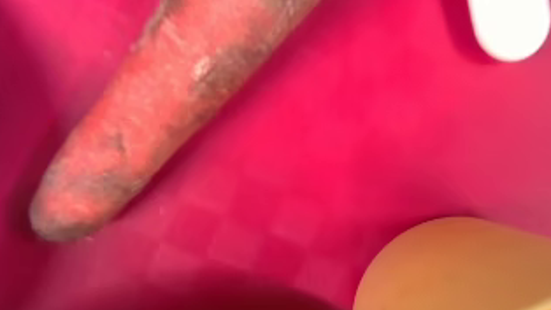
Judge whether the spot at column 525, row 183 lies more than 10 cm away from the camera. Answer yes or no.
yes
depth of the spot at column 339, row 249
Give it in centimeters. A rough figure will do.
16 cm from the camera.
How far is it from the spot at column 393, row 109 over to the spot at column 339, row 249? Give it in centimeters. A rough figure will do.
I'd say 4 cm.
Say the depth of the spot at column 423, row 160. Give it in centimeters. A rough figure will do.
Roughly 16 cm from the viewpoint.
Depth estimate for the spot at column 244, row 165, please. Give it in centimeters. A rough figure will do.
I'd estimate 16 cm.
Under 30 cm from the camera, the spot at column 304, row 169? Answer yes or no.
yes
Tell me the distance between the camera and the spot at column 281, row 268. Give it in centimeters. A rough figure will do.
Around 16 cm.
